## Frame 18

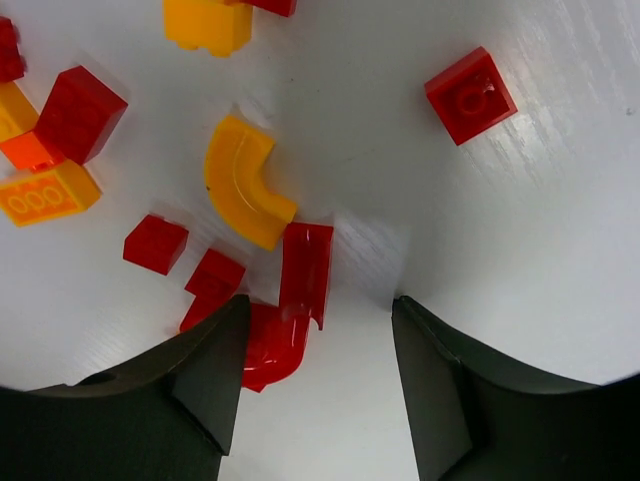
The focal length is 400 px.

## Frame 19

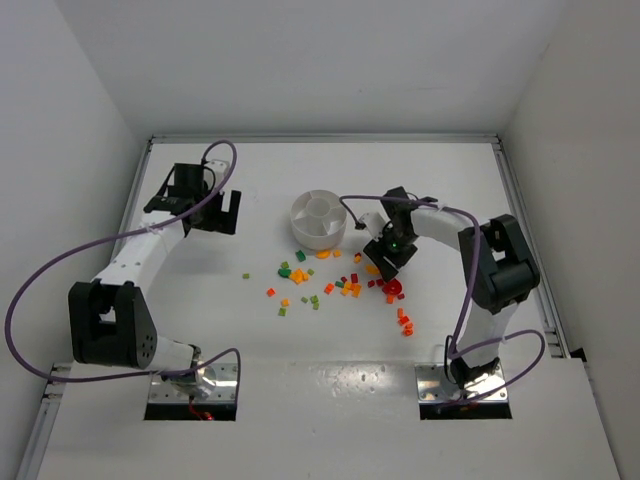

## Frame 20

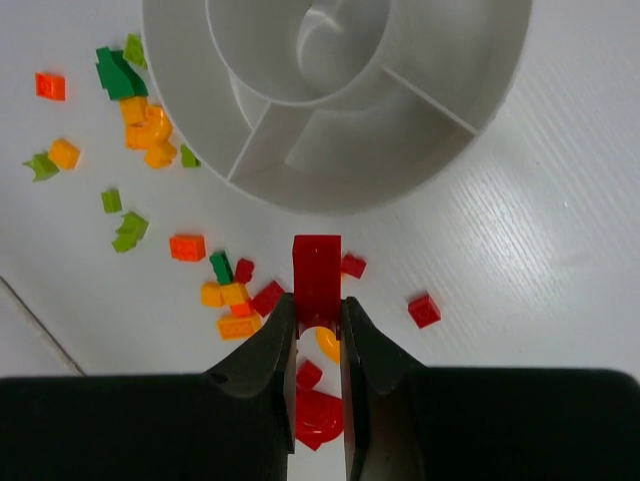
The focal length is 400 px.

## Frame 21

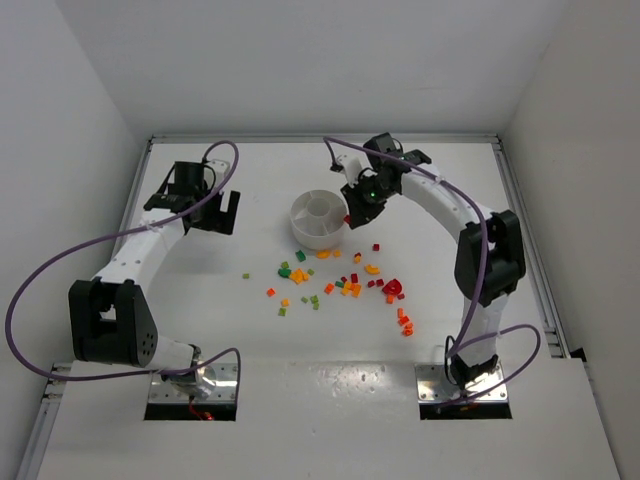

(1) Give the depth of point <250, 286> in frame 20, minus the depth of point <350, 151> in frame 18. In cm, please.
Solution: 17.8
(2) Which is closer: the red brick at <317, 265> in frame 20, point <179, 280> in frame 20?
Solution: red brick at <317, 265> in frame 20
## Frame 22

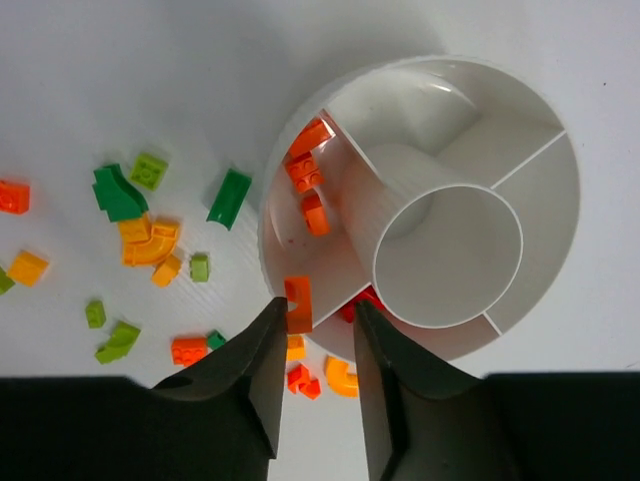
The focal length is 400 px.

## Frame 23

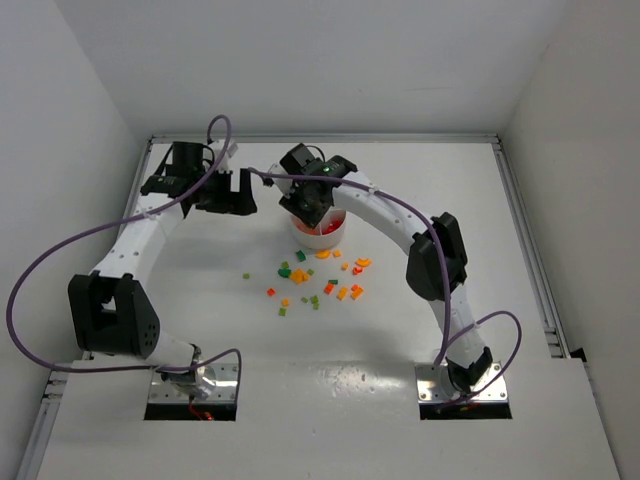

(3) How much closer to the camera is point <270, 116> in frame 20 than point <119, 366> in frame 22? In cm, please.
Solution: 12.5
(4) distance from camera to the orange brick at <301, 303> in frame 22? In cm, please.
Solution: 14.2
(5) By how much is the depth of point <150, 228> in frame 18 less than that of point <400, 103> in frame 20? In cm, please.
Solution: 8.3
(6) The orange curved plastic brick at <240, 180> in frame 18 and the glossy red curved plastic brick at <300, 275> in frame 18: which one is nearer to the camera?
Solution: orange curved plastic brick
